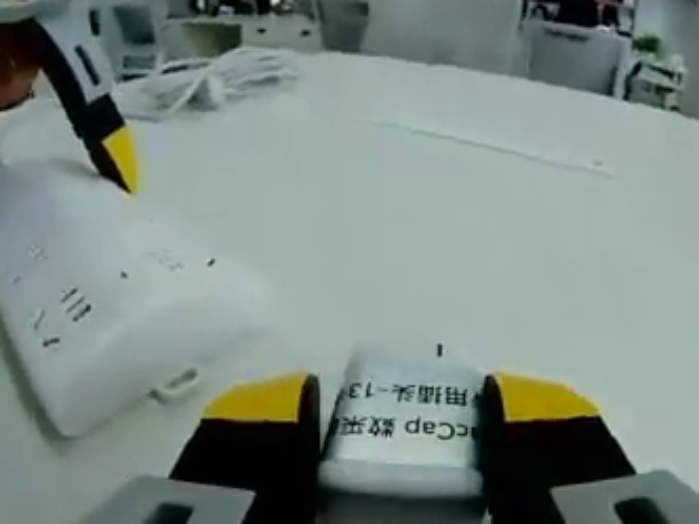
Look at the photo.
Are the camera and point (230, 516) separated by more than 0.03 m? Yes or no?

Yes.

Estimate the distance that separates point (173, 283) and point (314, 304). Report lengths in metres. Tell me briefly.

The 3D distance between point (173, 283) and point (314, 304) comes to 0.061 m.

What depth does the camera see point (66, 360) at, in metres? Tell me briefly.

Point (66, 360) is at a depth of 0.113 m.

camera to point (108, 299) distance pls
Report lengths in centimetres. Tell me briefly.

From the lens, point (108, 299) is about 13.0 cm away.

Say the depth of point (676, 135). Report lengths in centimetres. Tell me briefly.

The z-distance from the camera to point (676, 135) is 50.4 cm.

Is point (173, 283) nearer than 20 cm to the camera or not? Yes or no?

Yes.

